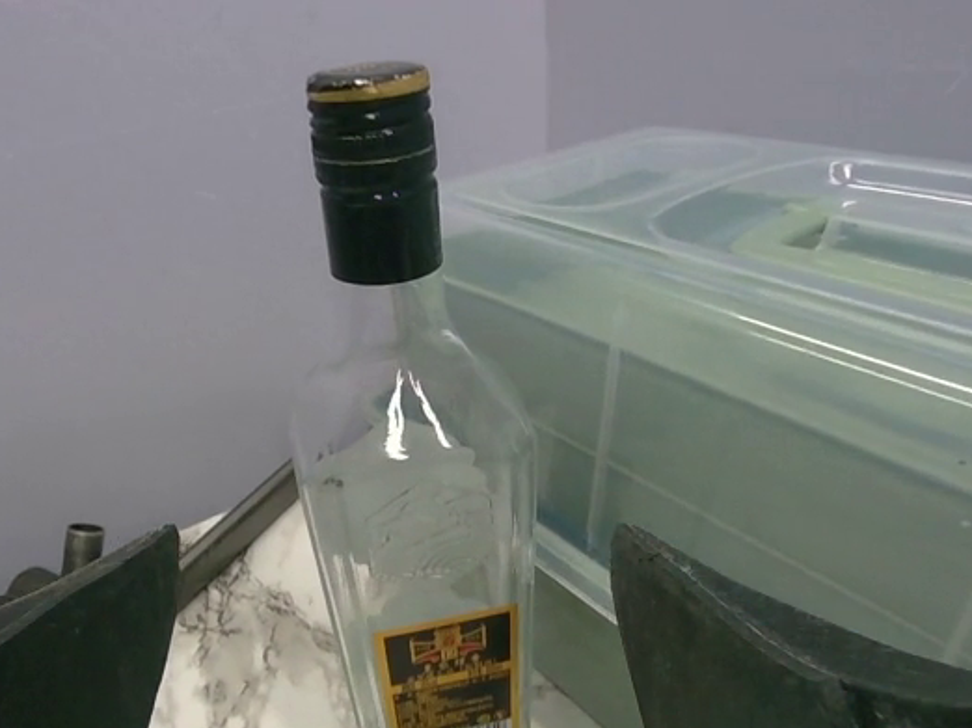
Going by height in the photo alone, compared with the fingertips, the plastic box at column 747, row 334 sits higher.
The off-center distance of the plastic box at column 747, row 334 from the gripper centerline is 94 mm to the right.
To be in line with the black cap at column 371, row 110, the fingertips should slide 4 mm to the left.
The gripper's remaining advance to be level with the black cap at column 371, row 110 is 75 mm.
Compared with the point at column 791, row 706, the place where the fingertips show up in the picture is higher.
